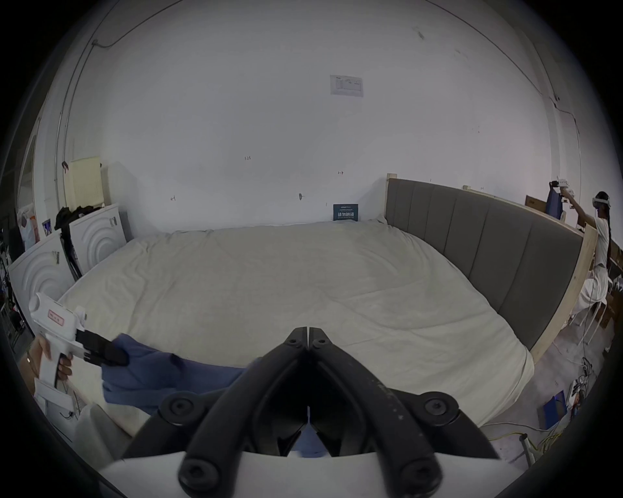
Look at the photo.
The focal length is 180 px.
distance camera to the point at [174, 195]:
109.9 cm
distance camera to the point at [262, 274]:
62.1 cm
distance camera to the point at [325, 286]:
54.8 cm
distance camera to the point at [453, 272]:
50.6 cm
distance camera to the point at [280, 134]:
102.1 cm
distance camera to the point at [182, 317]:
40.8 cm
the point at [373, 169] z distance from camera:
114.8 cm
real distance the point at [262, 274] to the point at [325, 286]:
22.5 cm
